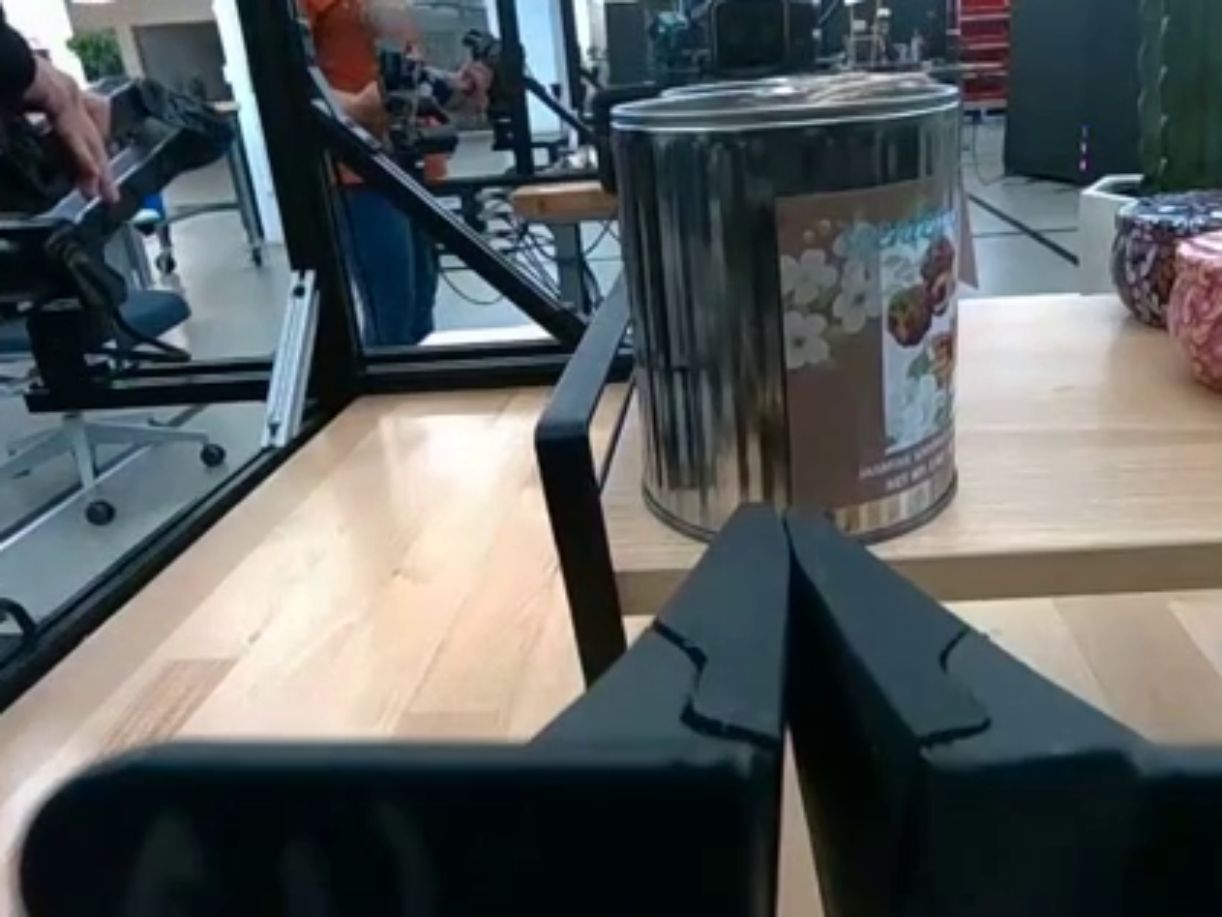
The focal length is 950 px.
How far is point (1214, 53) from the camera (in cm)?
57.9
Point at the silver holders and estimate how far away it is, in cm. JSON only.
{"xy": [788, 303], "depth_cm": 17.6}
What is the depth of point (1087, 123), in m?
4.545
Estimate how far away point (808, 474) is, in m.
0.189
